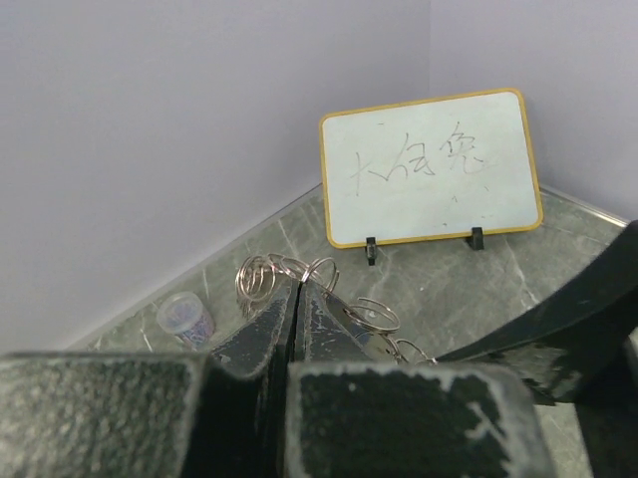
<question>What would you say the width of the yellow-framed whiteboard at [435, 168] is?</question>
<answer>About 0.211 m, judging by the image.</answer>
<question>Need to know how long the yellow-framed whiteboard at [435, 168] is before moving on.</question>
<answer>About 0.300 m, I think.</answer>
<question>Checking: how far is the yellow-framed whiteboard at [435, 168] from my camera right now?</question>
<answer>Approximately 0.566 m.</answer>
